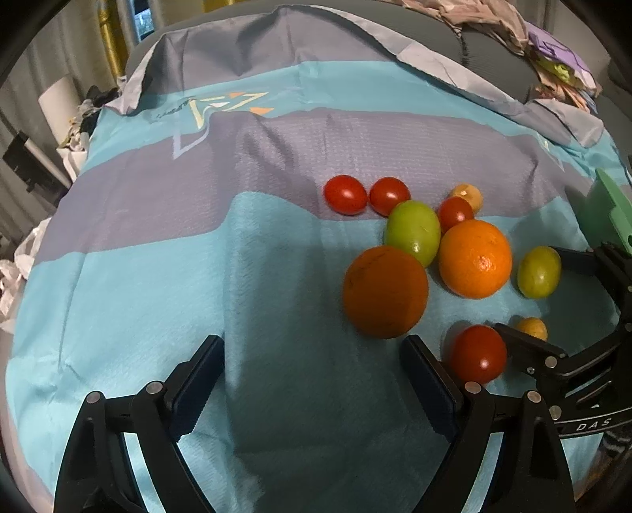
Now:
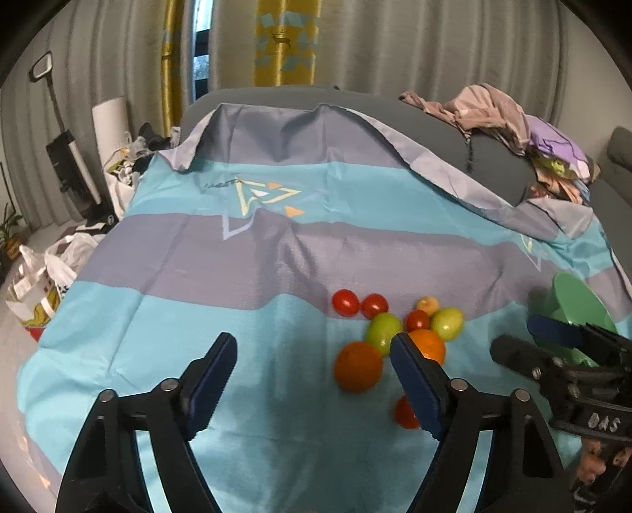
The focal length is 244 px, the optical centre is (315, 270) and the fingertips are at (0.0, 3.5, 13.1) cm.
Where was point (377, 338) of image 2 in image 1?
[405, 238]
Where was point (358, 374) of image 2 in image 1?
[386, 302]
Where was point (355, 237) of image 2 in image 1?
[343, 115]
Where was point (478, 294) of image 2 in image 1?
[519, 185]
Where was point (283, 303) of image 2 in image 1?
[243, 205]
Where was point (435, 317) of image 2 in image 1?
[479, 211]
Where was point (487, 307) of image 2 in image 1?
[533, 200]
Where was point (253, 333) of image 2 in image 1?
[209, 263]
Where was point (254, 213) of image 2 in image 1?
[209, 119]
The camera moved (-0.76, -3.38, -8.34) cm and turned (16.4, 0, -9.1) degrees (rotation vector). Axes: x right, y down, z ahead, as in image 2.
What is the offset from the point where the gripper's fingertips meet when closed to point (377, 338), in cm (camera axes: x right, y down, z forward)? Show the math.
In image 1: (405, 238)
Lens distortion: small
With the camera's turn undone = (405, 238) rotated by (-16.4, 0, 9.1) degrees = (404, 323)
Parallax in x = 404 - 377 = 27 px
Pixels from centre = 404 - 315 = 89 px
Depth = (focal length × move right - pixels from centre × move ahead) / parallax = (244 × (-0.76) - 89 × (-8.34)) / 27 = (-185.44 - (-742.26)) / 27 = 556.82 / 27 = 20.6 cm
Right of the camera ≈ 5.5 cm
Down from the camera ≈ 6.0 cm
Offset = (right, down, depth) - fingertips = (5.5, 6.0, 20.6) - (0.0, 3.5, 13.1) = (5.5, 2.5, 7.5) cm
Between the fingers? no
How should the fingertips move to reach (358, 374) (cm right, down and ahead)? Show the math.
In image 1: (386, 302)
Lens distortion: too large to triangulate
Estimated depth ≈ 17.1 cm
Right of the camera ≈ 3.3 cm
Down from the camera ≈ 7.9 cm
Offset = (right, down, depth) - fingertips = (3.3, 7.9, 17.1) - (0.0, 3.5, 13.1) = (3.3, 4.4, 4.0) cm
Between the fingers? no
